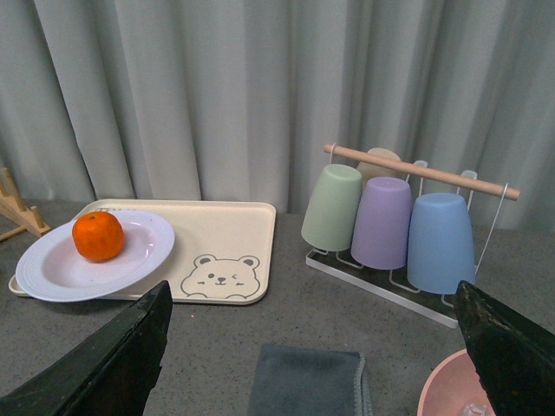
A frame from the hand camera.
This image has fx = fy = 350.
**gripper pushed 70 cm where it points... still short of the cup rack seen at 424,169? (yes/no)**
no

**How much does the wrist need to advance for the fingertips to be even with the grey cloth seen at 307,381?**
0.15 m

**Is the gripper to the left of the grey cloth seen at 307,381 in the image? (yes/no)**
yes

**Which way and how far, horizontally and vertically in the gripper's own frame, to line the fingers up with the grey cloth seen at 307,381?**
right: 0.02 m; down: 0.27 m

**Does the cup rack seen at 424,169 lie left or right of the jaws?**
right

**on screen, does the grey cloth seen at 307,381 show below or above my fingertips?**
below

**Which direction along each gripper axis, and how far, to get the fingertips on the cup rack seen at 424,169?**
right: 0.18 m; down: 0.11 m; forward: 0.34 m

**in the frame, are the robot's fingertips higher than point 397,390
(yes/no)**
yes

